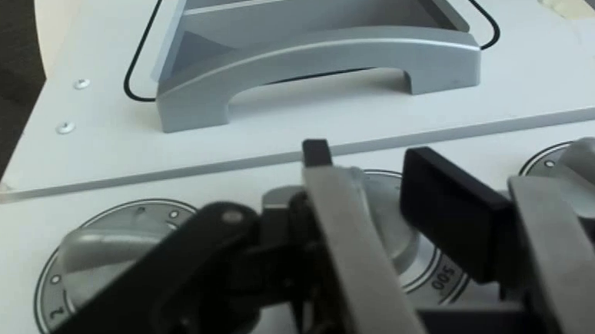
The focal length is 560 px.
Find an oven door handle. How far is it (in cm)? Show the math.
Location: (319, 58)
Opposite edges: (156, 96), (478, 46)
Size in pixels = sqrt((478 - 156)**2 + (96 - 46)**2) = 326 px
True size ~ 12.0 cm
Depth = focal length * true size / size in pixels = 560 * 12.0 / 326 = 20.6 cm
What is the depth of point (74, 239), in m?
0.163
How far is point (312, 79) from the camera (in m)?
0.233
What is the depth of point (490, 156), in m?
0.188
